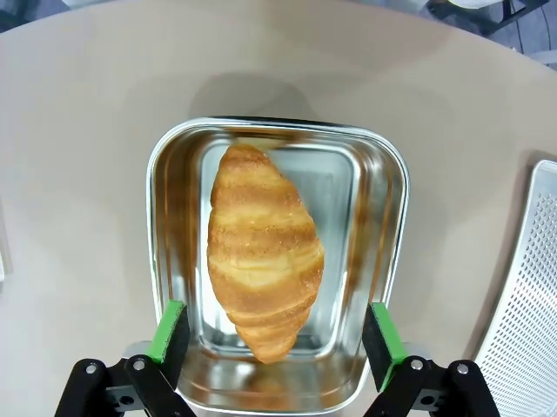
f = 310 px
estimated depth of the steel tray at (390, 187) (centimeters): 15.4
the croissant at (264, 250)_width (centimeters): 6.6
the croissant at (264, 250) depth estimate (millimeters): 160
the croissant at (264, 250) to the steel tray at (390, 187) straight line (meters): 0.073
